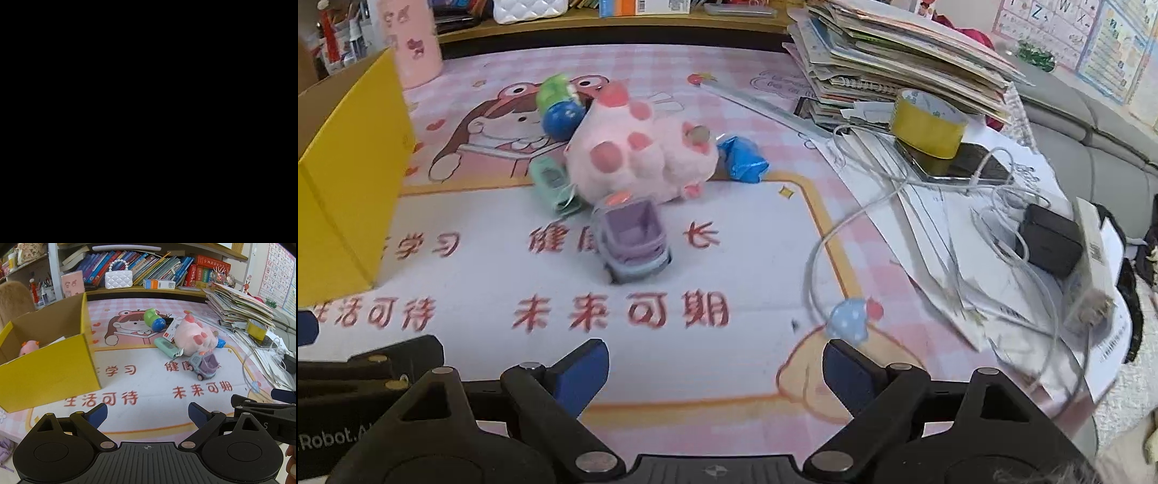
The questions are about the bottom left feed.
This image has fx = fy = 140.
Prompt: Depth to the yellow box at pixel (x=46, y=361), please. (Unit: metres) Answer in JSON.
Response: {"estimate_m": 0.155}

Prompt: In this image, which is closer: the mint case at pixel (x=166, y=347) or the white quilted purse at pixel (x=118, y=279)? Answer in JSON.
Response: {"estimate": "mint case"}

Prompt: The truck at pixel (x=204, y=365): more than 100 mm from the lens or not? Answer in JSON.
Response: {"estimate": true}

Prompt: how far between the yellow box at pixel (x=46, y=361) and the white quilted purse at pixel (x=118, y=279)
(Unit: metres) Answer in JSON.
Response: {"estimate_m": 0.536}

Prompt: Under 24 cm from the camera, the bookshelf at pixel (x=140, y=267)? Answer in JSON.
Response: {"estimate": false}

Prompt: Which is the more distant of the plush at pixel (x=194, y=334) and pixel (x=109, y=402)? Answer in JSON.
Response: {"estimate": "plush at pixel (x=194, y=334)"}

